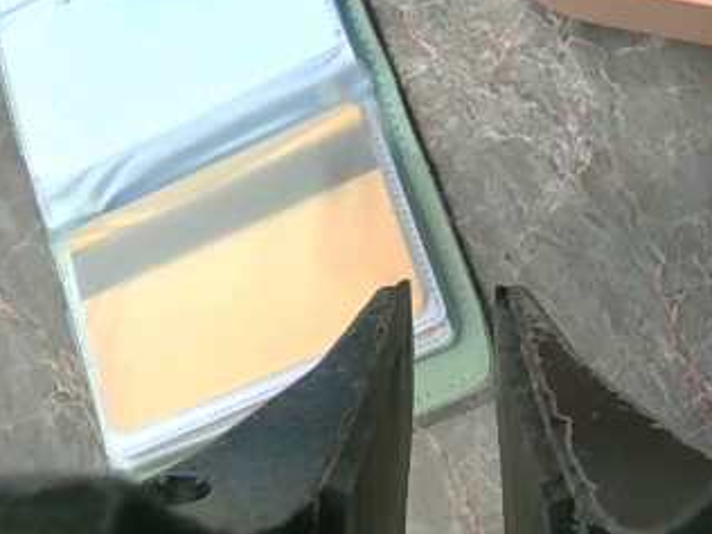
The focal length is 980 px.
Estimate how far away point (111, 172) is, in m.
0.248
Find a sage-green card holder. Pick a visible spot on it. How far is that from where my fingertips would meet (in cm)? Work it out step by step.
Where the fingertips would meet: at (451, 304), depth ≈ 15.0 cm
Sage-green card holder: at (237, 192), depth ≈ 23.8 cm
Ahead = object depth - fingertip depth = 23.8 - 15.0 = 8.8 cm
Right of the fingertips ≈ -5.3 cm
Down from the fingertips ≈ -1.7 cm
Total distance = √(ahead² + right² + down²) = √(8.8² + (-5.3)² + (-1.7)²) = 10.4 cm
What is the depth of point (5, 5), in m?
0.264
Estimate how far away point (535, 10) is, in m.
0.233
